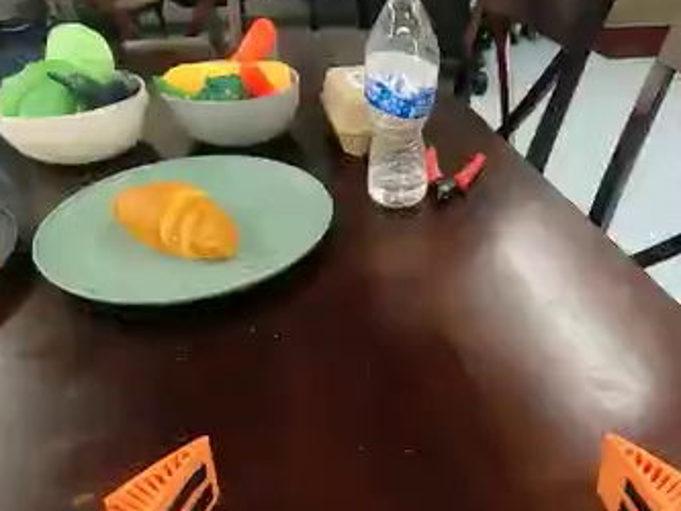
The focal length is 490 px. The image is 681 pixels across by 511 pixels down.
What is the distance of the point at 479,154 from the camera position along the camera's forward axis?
0.617m

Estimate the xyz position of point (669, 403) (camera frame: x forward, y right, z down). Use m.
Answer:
(0.279, 0.213, 0.093)

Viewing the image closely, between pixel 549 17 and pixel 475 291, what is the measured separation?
592 millimetres

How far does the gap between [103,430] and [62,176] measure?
0.402 metres

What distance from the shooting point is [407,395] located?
12.04 inches

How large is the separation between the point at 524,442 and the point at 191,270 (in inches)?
11.97

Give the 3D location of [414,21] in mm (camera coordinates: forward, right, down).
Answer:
(438, 64, -189)

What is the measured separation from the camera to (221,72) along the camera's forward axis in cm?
64.7

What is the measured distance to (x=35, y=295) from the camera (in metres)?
0.432

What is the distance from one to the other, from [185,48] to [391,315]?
0.874 metres

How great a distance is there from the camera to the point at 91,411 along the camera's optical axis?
318mm

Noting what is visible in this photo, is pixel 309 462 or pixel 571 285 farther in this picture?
pixel 571 285

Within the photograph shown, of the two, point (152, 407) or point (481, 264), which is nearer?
point (152, 407)

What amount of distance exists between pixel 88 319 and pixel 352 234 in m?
0.230

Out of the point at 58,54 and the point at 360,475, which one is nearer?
the point at 360,475

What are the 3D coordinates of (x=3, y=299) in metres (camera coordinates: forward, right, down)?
(0.430, -0.268, 0.039)

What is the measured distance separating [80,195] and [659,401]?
1.782 feet

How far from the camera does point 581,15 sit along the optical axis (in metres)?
0.709

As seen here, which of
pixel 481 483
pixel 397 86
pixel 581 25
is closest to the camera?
pixel 481 483

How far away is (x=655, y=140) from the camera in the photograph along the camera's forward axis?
2515mm

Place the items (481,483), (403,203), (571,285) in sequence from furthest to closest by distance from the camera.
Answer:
(403,203)
(571,285)
(481,483)

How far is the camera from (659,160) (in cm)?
231.0

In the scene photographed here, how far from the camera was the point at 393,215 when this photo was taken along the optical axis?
50.6cm
